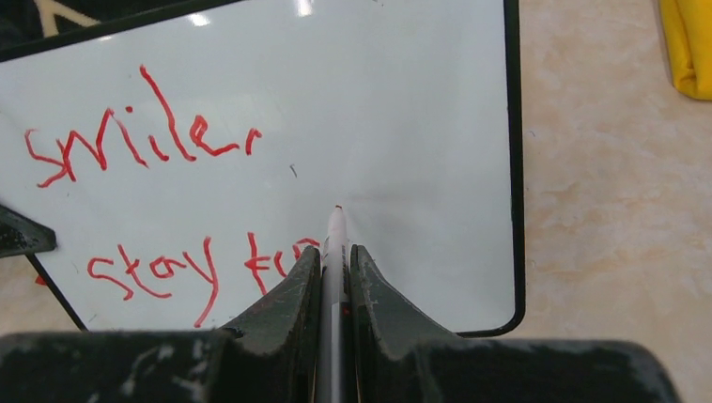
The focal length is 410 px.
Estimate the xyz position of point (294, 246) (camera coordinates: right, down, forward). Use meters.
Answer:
(-0.035, 0.025, 0.229)

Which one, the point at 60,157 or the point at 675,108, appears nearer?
the point at 60,157

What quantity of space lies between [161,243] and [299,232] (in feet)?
0.281

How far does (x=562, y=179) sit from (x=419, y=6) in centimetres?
20.5

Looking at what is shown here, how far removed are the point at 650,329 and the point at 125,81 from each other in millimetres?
333

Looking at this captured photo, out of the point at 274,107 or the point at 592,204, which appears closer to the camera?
the point at 274,107

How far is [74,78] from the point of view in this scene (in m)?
0.191

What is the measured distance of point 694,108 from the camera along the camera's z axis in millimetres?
308

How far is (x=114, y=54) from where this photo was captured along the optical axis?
0.184 meters

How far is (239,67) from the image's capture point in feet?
0.594

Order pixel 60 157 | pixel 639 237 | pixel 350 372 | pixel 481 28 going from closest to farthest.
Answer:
pixel 350 372
pixel 481 28
pixel 60 157
pixel 639 237

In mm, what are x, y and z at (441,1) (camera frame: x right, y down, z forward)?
(33, -79, 159)

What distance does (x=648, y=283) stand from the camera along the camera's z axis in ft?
0.879

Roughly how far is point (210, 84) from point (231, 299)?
0.445 feet

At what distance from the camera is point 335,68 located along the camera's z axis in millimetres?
177

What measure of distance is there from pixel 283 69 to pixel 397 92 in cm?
5.2

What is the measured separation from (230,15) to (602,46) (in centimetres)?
32.4

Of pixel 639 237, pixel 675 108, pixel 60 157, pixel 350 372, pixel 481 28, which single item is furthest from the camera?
pixel 675 108

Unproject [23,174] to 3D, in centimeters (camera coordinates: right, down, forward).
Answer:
(-18.7, -1.5, 22.3)

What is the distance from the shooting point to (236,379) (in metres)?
0.041

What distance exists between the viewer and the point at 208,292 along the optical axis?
0.254 meters

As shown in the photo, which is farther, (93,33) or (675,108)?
(675,108)

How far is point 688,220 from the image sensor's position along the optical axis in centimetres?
27.8
